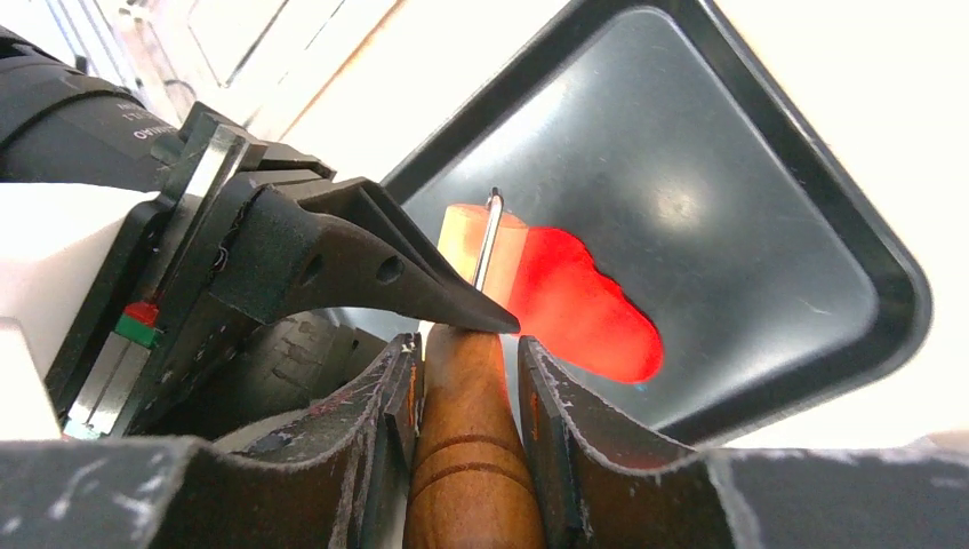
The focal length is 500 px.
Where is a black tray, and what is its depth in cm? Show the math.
Pixel: (640, 140)
Edge pixels: (514, 60), (832, 396)
Apparent size = √((832 - 514)² + (396 - 60)²) = 463 px
Physical size ≈ 24.0 cm
Distance from the camera = focal length · physical size / apparent size = 500 · 24.0 / 463 = 25.9 cm
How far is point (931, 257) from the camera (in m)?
0.225
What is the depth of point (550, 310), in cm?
31.0
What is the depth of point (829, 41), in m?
0.235
